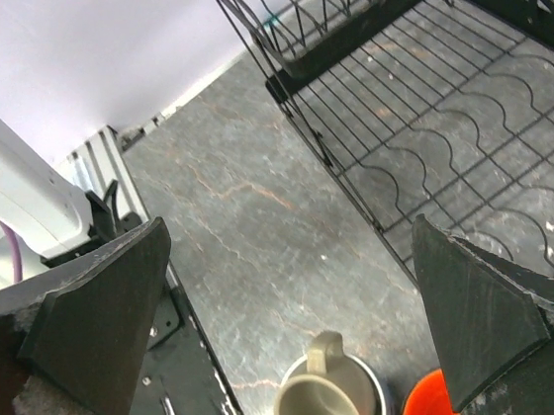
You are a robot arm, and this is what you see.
- How close are the fingertips to the beige cup, distance-wise, in centimeters?
= 21.2
